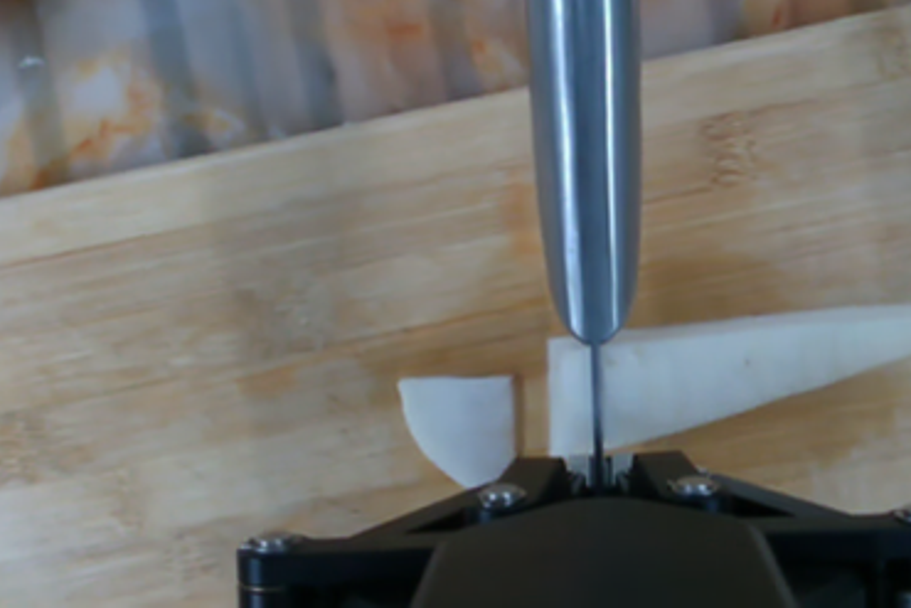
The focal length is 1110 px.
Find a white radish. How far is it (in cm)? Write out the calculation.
Position in the image: (459, 409)
Endpoints: (412, 432), (515, 432)
Apparent size = 515 − 412 = 103 px
True size ≈ 2.8 cm
Distance from the camera = focal length × true size ÷ apparent size = 1110 × 2.8 ÷ 103 = 30.2 cm
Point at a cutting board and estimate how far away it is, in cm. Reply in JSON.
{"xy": [151, 328], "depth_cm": 31.1}
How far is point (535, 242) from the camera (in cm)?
30.9
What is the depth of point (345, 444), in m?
0.311
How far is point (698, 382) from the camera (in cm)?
26.4
